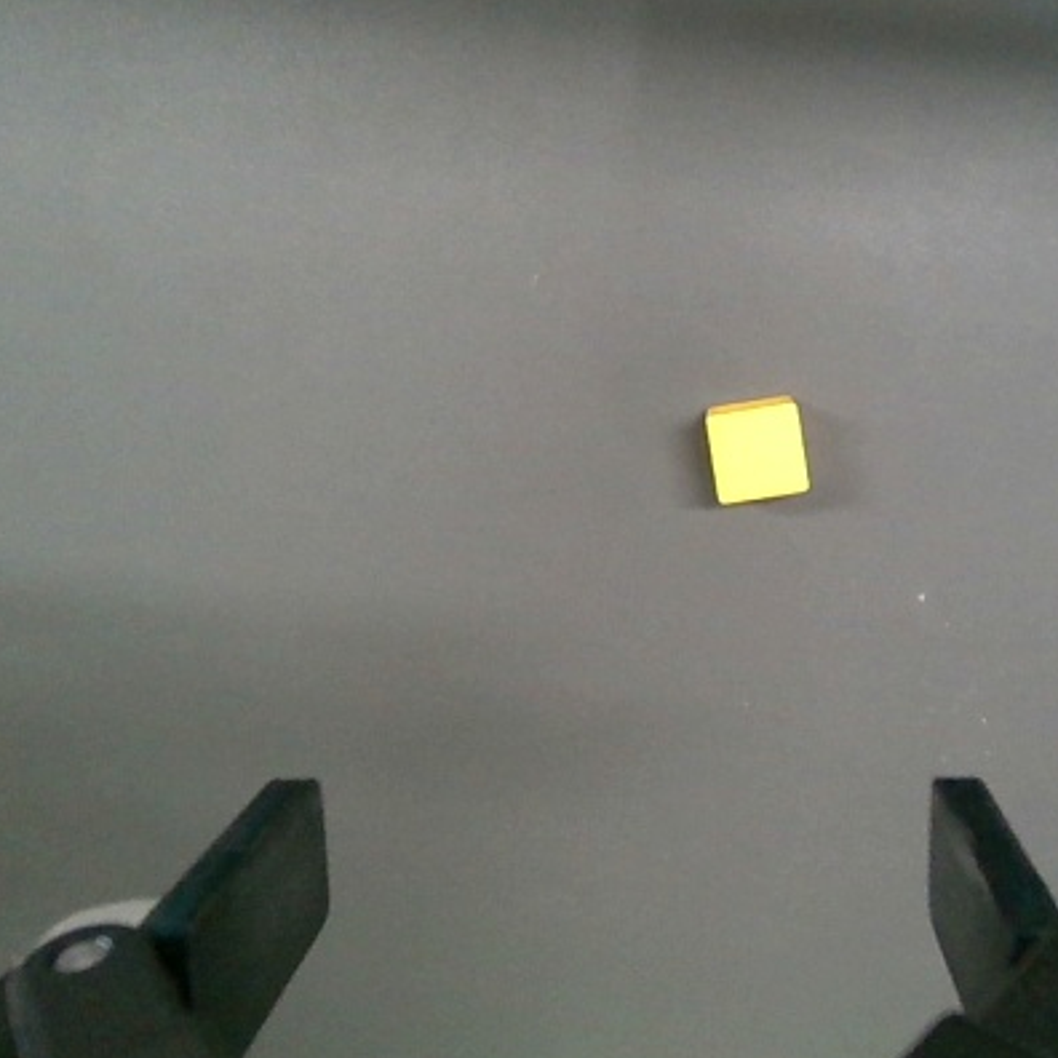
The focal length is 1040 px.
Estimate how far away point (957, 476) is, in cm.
61.6
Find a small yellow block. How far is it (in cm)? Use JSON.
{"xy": [754, 434], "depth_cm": 56.6}
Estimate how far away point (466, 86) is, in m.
0.600
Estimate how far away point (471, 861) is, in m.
0.659
